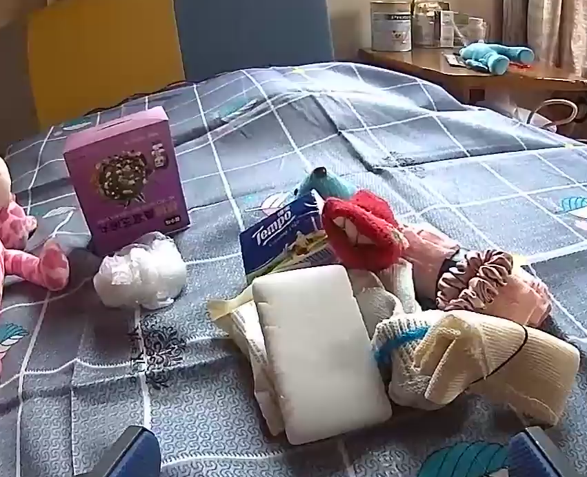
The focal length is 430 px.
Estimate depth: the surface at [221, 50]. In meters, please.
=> 0.94
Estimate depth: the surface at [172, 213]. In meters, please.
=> 0.42
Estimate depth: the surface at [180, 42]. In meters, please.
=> 0.92
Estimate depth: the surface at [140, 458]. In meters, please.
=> 0.10
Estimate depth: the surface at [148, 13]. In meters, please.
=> 0.88
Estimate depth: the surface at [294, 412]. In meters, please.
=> 0.20
